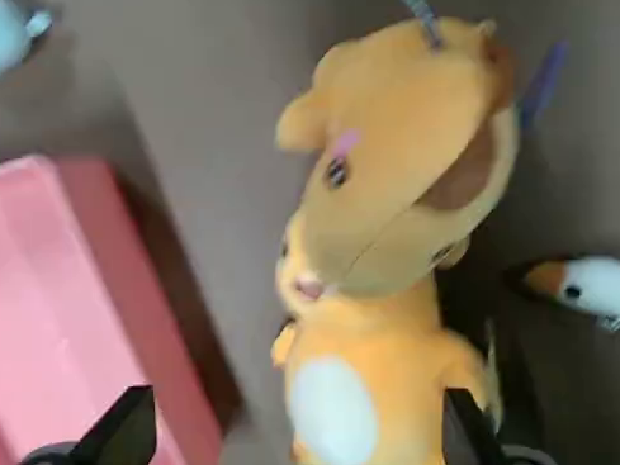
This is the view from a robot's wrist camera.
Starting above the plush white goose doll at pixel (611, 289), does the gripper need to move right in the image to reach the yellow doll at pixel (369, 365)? no
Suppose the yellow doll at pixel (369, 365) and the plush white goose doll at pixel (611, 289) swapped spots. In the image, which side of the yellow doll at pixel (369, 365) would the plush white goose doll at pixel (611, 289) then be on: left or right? left
